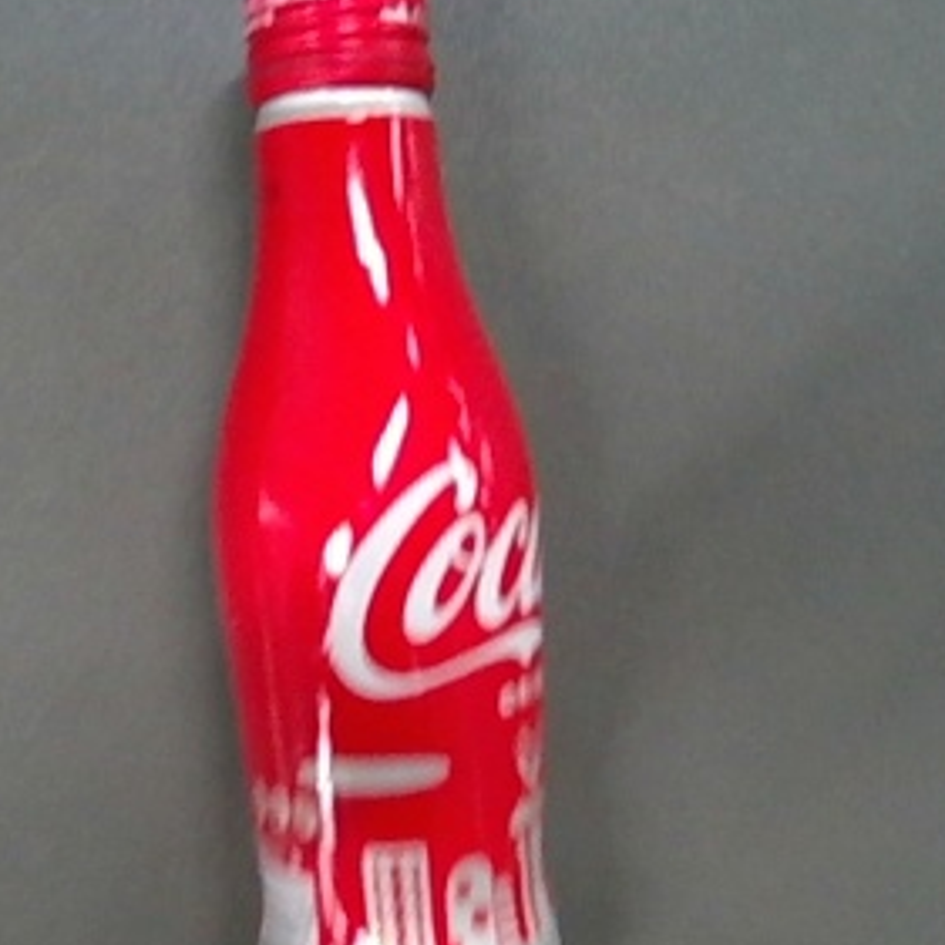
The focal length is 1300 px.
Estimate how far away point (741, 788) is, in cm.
25.2
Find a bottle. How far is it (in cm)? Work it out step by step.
Location: (381, 512)
Endpoints: (221, 576), (540, 553)
Apparent size = sqrt((540 - 221)^2 + (576 - 553)^2) = 320 px
Actual size: about 4.8 cm
Distance = focal length * actual size / apparent size = 1300 * 4.8 / 320 = 19.5 cm
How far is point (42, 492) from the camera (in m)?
0.225
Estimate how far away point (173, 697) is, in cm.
23.6
